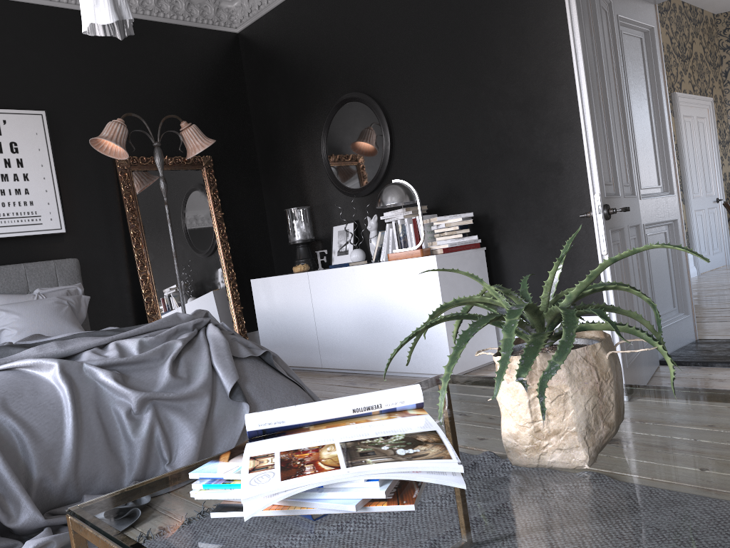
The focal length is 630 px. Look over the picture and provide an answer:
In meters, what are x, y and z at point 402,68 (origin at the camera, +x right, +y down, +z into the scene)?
(0.31, -1.78, 5.18)

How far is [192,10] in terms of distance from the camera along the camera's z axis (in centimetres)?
644

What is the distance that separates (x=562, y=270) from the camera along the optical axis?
4.37 m

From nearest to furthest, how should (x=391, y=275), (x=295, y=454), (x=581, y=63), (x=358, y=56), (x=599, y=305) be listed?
(x=295, y=454) → (x=599, y=305) → (x=581, y=63) → (x=391, y=275) → (x=358, y=56)

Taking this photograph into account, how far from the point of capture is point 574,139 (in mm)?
4175

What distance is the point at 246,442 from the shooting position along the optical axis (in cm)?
117

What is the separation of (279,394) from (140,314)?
2.99 m

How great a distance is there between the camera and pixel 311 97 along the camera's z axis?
6.08 meters

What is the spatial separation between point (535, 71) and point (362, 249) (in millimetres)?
2241

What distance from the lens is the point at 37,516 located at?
8.10 ft

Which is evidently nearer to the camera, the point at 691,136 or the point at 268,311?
the point at 268,311

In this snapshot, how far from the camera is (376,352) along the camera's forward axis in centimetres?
493

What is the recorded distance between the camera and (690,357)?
3988 millimetres

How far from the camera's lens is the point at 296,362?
18.8 ft

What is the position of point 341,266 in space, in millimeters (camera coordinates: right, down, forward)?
(-187, -163, 5107)

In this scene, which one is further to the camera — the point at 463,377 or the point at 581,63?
the point at 581,63

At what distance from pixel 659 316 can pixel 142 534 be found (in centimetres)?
91

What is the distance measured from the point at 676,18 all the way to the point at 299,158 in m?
6.23

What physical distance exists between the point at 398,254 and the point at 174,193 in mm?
2688

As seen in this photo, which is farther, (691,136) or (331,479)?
(691,136)

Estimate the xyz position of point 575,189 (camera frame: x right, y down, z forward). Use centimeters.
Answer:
(141, -65, 422)

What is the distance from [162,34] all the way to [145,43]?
0.71 ft

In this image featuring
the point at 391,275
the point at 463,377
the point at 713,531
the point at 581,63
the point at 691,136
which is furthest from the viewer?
the point at 691,136
